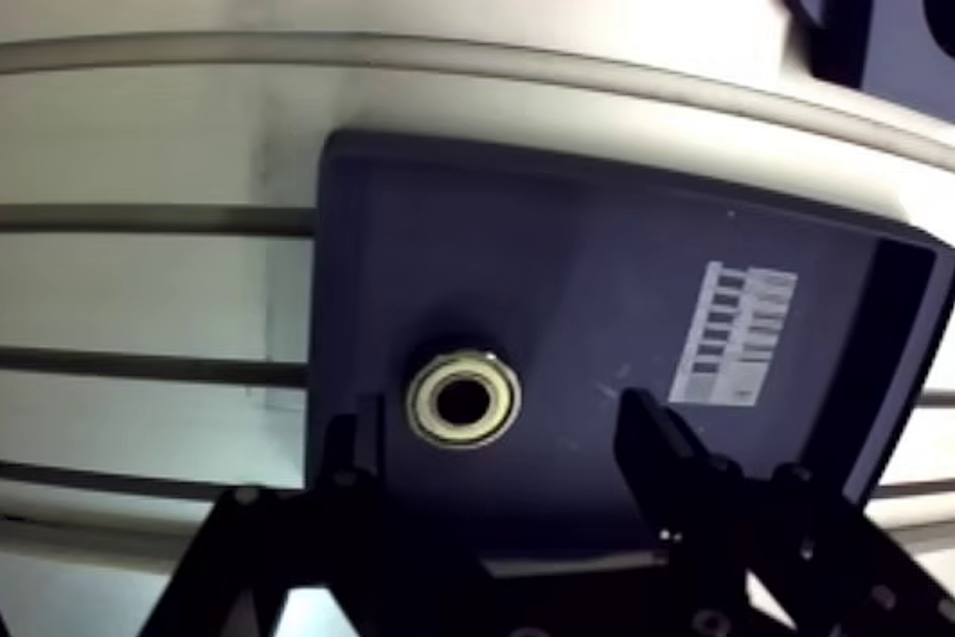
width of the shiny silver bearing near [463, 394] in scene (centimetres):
3
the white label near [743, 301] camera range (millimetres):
199
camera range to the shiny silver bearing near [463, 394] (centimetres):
21
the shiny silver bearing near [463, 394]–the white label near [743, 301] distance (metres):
0.10
